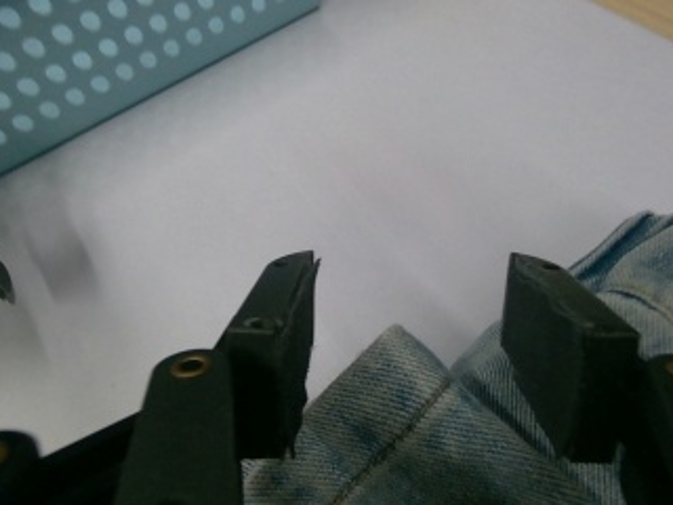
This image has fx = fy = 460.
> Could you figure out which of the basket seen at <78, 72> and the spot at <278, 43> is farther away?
The more distant is the spot at <278, 43>.
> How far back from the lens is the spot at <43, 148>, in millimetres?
Approximately 270 millimetres.
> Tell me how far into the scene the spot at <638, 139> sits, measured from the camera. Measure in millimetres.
The spot at <638, 139> sits about 212 millimetres away.
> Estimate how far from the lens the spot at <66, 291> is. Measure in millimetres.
I'd say 224 millimetres.
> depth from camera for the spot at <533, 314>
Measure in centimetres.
Somewhere near 8.4 centimetres.
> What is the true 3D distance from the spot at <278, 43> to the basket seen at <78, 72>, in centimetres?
Best guess: 11.7 centimetres.
